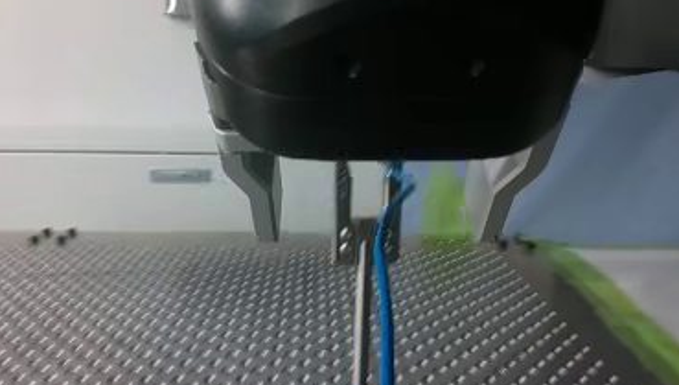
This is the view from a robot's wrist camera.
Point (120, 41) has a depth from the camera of 1314 mm.
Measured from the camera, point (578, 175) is 917 mm away.
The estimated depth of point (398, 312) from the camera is 455 mm.
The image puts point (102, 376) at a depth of 352 mm.
